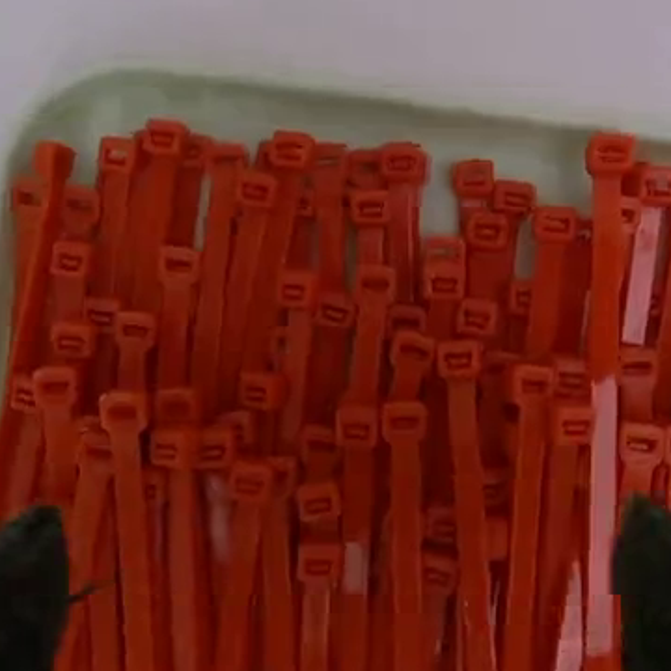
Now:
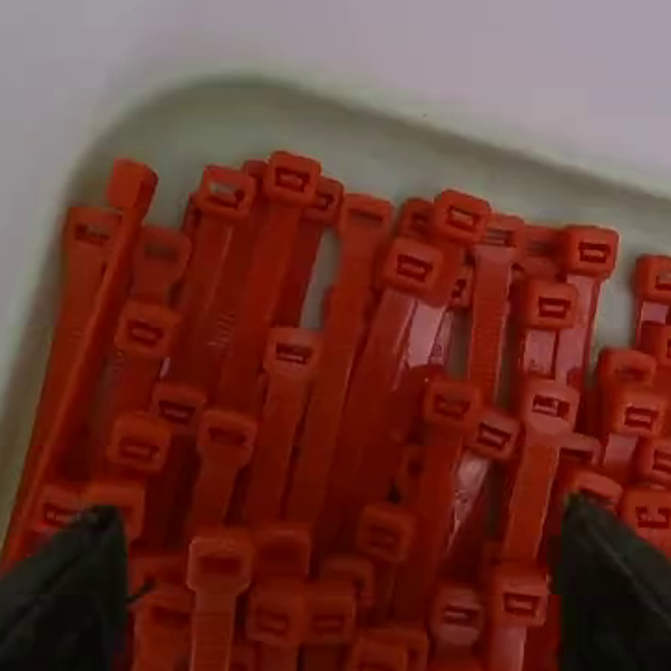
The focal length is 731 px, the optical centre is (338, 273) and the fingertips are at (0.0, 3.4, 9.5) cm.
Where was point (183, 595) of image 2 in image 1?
[103, 438]
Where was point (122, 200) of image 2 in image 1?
[45, 171]
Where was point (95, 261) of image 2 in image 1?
[34, 216]
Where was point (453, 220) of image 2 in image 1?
[283, 154]
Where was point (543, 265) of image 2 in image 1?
[369, 178]
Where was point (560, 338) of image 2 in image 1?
[388, 232]
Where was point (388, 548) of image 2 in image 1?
[259, 400]
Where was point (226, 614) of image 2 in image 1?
[133, 448]
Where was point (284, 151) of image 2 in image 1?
[155, 119]
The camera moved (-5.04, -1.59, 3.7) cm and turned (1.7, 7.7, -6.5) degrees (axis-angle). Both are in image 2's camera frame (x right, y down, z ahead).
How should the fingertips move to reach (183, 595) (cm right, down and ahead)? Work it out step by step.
Match in image 1: (103, 438)
Lens distortion: small
Corrected for the turn = (103, 438) rotated by (-1.7, -7.7, 6.5) degrees = (-33, 436)
Parallax in x = -33 - 183 = -216 px
Pixels from centre = -33 - 338 = -371 px
Depth = (focal length · move right - pixels from centre · move ahead) / parallax = (731 · (-5.04) - (-371) · 3.7) / (-216) = (-3684.24 - (-1372.7)) / (-216) = -2311.54 / (-216) = 10.7 cm
Right of the camera = (x - centre x) · depth / focal length = (183 - 338) · 10.7 / 731 = -2.3 cm
Down from the camera = (y - centre y) · depth / focal length = (595 - 273) · 10.7 / 731 = 4.7 cm
From the fingertips = (right, down, depth) - fingertips = (-2.3, 4.7, 10.7) - (0.0, 3.4, 9.5) = (-2.3, 1.3, 1.2) cm
Between the fingers? maybe
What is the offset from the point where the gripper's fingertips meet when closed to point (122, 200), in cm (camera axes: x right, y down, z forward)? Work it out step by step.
Match in image 1: (45, 171)
Lens distortion: small
Corrected for the turn = (45, 171) rotated by (-1.7, -7.7, 6.5) degrees = (-61, 147)
Parallax in x = -61 - 122 = -183 px
Pixels from centre = -61 - 338 = -399 px
Depth = (focal length · move right - pixels from centre · move ahead) / parallax = (731 · (-5.04) - (-399) · 3.7) / (-183) = (-3684.24 - (-1476.3)) / (-183) = -2207.94 / (-183) = 12.1 cm
Right of the camera = (x - centre x) · depth / focal length = (122 - 338) · 12.1 / 731 = -3.6 cm
Down from the camera = (y - centre y) · depth / focal length = (200 - 273) · 12.1 / 731 = -1.2 cm
From the fingertips = (right, down, depth) - fingertips = (-3.6, -1.2, 12.1) - (0.0, 3.4, 9.5) = (-3.6, -4.6, 2.6) cm
Between the fingers? no
